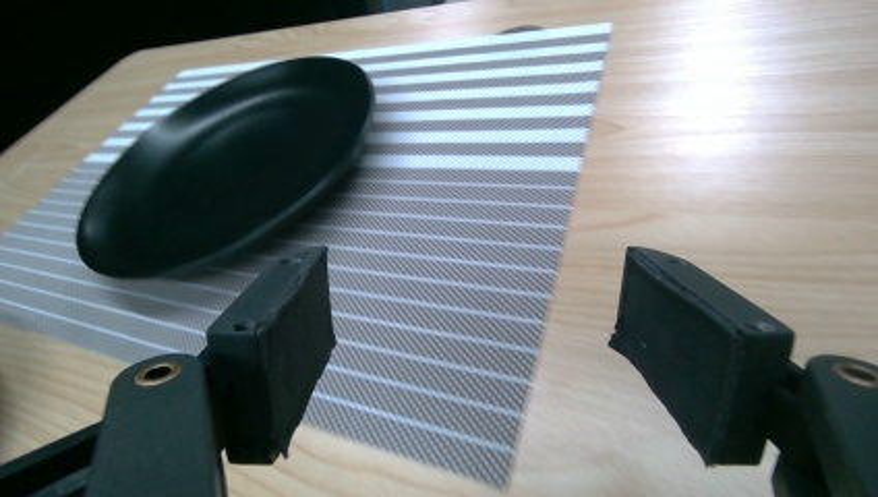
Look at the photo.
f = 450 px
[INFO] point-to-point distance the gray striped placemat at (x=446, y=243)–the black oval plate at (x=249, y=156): 0.19 metres
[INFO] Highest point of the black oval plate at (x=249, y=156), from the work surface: 0.03 metres
